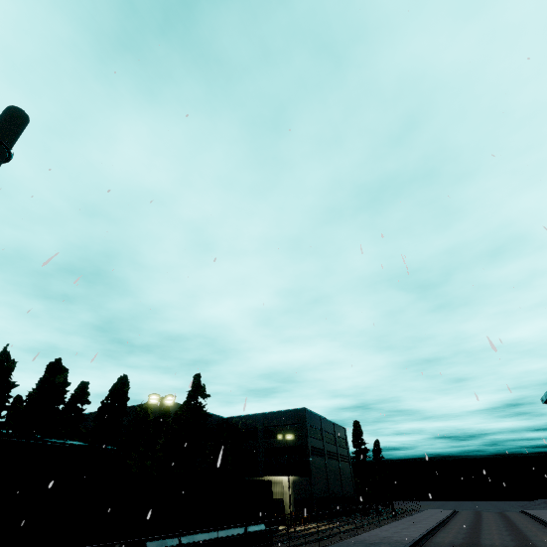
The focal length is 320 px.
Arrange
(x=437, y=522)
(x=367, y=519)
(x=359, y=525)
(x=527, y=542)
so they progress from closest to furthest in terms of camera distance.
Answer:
(x=527, y=542) < (x=359, y=525) < (x=437, y=522) < (x=367, y=519)

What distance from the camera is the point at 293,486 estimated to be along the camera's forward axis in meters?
42.3

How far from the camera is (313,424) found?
55370 millimetres

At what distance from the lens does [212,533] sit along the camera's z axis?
1600 centimetres

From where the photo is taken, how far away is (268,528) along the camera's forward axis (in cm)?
2009

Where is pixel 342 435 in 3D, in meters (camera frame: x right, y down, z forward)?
(14.73, 36.65, 69.17)

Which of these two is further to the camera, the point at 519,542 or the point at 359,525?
the point at 359,525

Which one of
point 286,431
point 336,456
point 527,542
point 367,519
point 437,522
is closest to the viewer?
point 527,542

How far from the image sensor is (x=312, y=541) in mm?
25108

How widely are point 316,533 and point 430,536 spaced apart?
10694 millimetres

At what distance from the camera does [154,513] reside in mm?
13502

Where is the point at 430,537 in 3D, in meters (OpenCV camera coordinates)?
(14.42, 25.19, 29.87)

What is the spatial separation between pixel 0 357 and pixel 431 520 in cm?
5974

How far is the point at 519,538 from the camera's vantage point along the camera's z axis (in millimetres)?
29415

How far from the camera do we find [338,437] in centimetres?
6572

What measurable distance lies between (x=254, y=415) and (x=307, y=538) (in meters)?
30.1

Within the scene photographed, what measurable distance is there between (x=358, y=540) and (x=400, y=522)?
20.2m

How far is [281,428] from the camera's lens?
5372 centimetres

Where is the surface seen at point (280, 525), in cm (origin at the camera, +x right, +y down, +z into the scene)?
(63, 2986, 3604)

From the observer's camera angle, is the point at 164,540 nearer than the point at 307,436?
Yes

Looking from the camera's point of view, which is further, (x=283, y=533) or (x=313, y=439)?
(x=313, y=439)

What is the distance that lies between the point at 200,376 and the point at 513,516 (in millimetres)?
57648

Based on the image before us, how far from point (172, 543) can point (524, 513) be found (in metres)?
73.0
